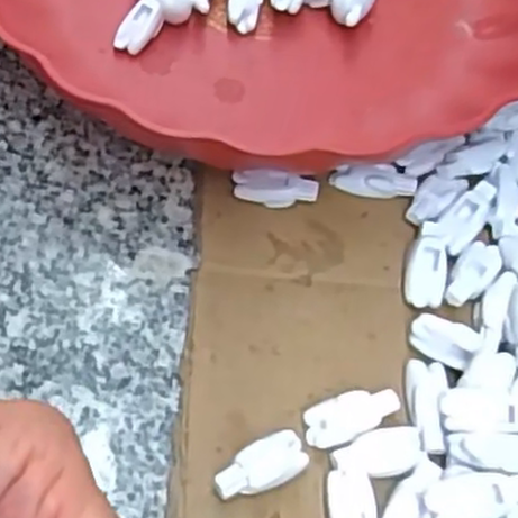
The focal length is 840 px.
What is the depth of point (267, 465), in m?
0.24
